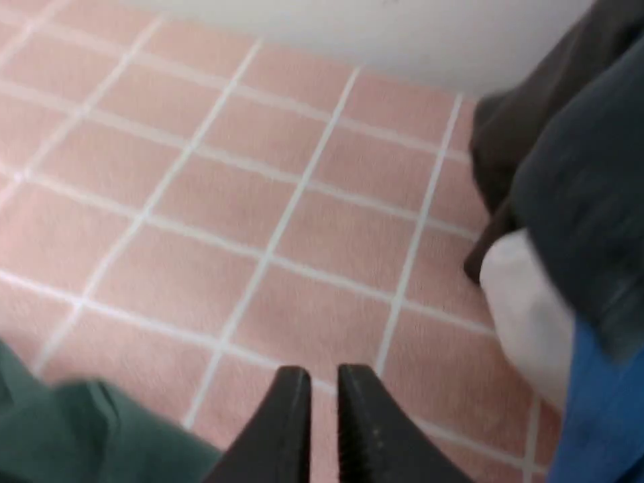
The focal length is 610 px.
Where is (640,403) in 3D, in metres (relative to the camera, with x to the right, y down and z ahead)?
(0.075, 0.038, 0.146)

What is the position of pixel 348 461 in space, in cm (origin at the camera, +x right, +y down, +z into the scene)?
(0.4, 3.5, 9.8)

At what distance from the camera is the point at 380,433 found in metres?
0.09

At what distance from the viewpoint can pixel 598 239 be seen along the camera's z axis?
150 mm

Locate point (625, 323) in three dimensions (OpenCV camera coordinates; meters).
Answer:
(0.071, 0.019, 0.145)

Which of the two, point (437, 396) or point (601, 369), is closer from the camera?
point (601, 369)

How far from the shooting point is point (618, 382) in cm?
15.1

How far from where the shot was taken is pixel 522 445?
27.8 cm

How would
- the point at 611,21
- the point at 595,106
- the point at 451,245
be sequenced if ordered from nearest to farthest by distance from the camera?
the point at 595,106
the point at 611,21
the point at 451,245

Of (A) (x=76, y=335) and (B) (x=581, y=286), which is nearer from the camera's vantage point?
(B) (x=581, y=286)

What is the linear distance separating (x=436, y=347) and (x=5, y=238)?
0.746ft

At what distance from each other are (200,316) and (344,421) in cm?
21.0

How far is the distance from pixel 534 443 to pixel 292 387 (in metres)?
0.21

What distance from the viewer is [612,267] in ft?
0.48

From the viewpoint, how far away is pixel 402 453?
82 mm

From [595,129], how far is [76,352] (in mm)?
235

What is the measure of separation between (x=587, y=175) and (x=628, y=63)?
0.03m

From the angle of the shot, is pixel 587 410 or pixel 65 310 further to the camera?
pixel 65 310

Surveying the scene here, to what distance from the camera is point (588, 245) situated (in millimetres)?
153

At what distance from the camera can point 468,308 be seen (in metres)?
0.32

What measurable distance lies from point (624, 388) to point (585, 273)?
0.03m

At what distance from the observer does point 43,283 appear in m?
0.30

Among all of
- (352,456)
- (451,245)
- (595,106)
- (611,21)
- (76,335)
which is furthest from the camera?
(451,245)
